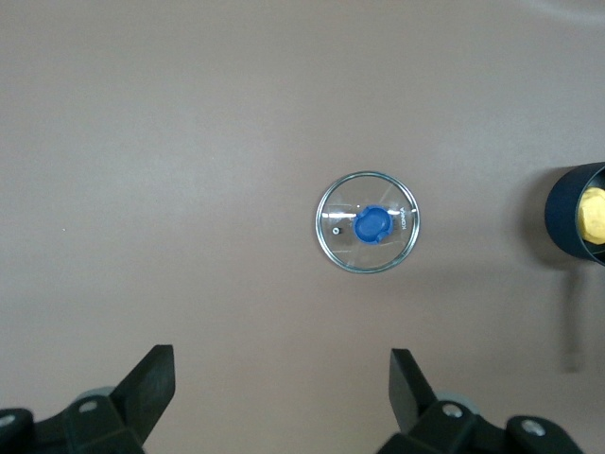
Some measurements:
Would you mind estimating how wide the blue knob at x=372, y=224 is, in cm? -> My estimate is 6.0 centimeters.
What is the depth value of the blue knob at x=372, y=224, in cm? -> I'd say 55.6 centimeters.
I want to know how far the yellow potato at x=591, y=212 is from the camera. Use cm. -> That's 55.5 centimeters.
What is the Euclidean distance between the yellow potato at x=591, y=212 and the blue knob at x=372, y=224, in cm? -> That's roughly 33.5 centimeters.
